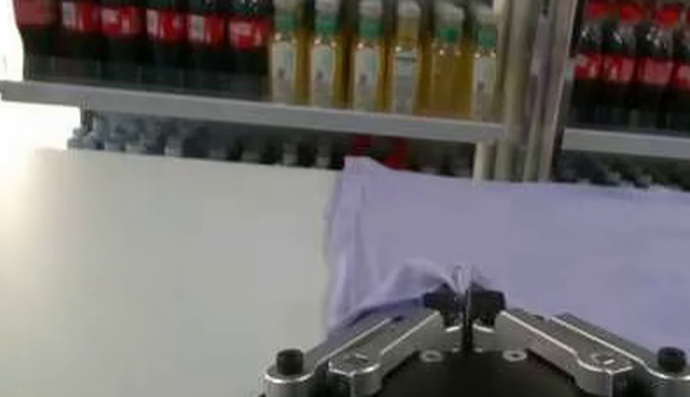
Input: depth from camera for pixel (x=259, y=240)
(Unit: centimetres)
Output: 40.7
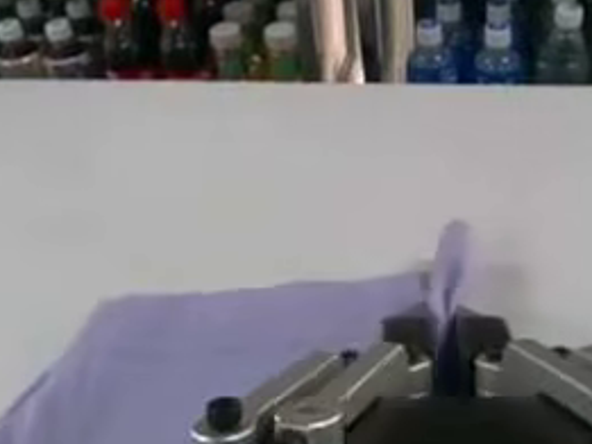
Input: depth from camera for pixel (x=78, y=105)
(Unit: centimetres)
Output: 36.0
